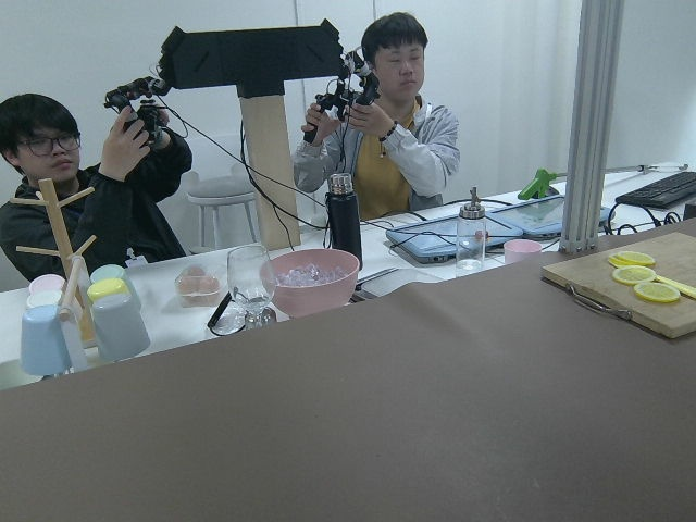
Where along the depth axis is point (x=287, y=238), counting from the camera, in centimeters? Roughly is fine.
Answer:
About 136 centimeters from the camera.
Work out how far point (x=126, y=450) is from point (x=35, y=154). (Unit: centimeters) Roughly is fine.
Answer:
Just about 105 centimeters.
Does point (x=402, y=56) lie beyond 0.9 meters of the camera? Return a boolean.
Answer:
true
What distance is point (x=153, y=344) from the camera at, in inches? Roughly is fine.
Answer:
Around 37 inches.
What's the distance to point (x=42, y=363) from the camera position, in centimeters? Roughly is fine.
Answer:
Depth: 71 centimeters.
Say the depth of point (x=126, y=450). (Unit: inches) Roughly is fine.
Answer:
Somewhere near 21 inches.
